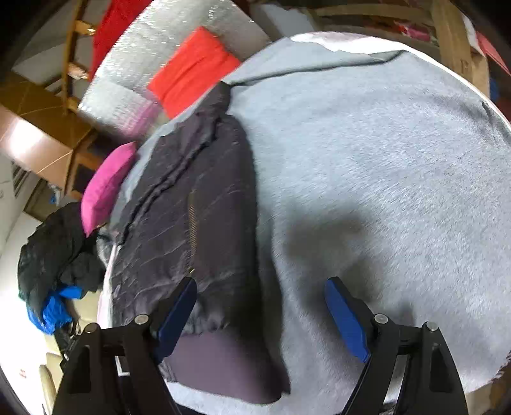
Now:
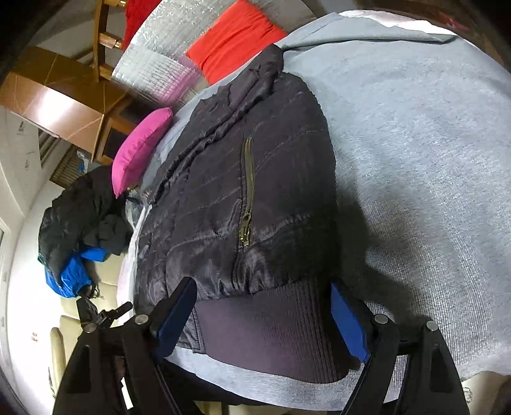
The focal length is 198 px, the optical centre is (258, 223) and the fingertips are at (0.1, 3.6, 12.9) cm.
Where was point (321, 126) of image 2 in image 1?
[248, 181]
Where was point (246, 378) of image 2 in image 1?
[211, 401]
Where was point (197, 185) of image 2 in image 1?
[153, 234]
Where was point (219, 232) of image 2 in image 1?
[173, 280]
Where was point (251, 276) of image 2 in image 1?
[196, 321]
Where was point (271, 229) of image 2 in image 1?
[208, 281]
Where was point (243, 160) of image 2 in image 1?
[188, 213]
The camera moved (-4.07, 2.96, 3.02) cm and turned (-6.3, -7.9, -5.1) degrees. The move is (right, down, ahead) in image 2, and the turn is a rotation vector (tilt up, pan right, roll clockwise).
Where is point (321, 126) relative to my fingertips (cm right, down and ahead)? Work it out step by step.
In image 1: (248, 181)
Lens distortion: too large to triangulate
Estimated depth ≈ 16.4 cm
Right of the camera ≈ 5.9 cm
Down from the camera ≈ -9.2 cm
From the fingertips = (right, down, depth) - fingertips = (5.9, -9.2, 16.4) - (0.1, 3.6, 12.9) = (5.8, -12.8, 3.5) cm
Between the fingers? no
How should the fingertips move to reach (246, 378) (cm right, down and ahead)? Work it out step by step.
In image 1: (211, 401)
Lens distortion: too large to triangulate
Estimated depth ≈ 15.6 cm
Right of the camera ≈ -1.2 cm
Down from the camera ≈ 15.8 cm
From the fingertips = (right, down, depth) - fingertips = (-1.2, 15.8, 15.6) - (0.1, 3.6, 12.9) = (-1.3, 12.2, 2.7) cm
Between the fingers? no
